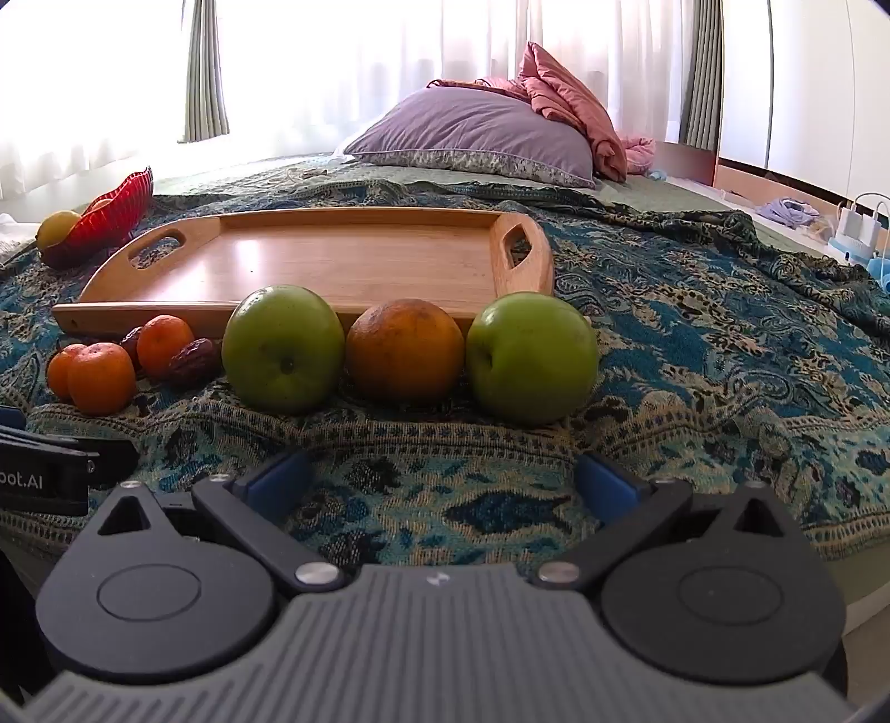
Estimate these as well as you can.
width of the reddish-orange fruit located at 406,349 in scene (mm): 49
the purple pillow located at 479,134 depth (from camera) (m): 0.921
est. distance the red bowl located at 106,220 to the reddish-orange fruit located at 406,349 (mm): 498
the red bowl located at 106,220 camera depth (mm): 383
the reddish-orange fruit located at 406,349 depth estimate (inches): 6.4
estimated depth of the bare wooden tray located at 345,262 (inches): 12.6
